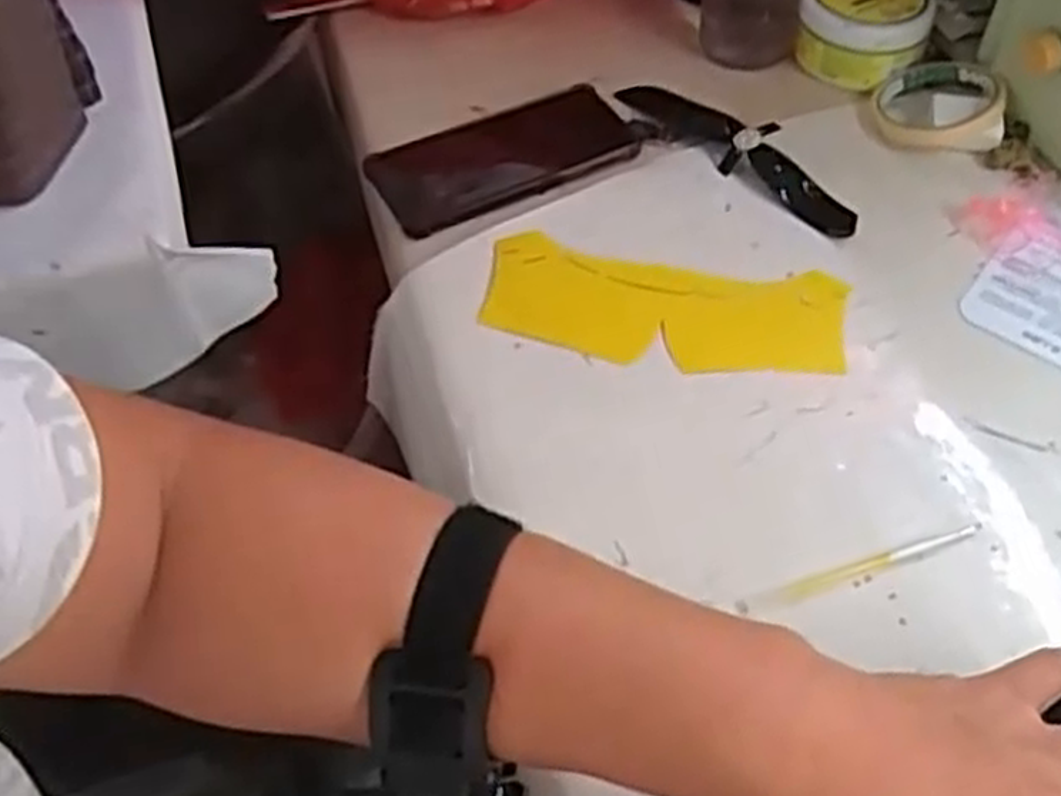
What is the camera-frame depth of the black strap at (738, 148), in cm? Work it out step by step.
Edges: (620, 90), (856, 231)
True span parallel to the image plane ≈ 18.9 cm
Span in pixels = √((856 − 620)² + (231 − 90)²) = 275 px
Focal length ≈ 1080 px
Distance from the camera = focal length × true span ÷ span in pixels = 1080 × 18.9 ÷ 275 = 74.2 cm
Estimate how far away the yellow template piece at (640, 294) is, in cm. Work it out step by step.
Edges: (486, 287), (845, 338)
True span parallel to the image plane ≈ 21.8 cm
Span in pixels = √((845 − 486)² + (338 − 287)²) = 363 px
Distance from the camera = focal length × true span ÷ span in pixels = 1080 × 21.8 ÷ 363 = 64.9 cm
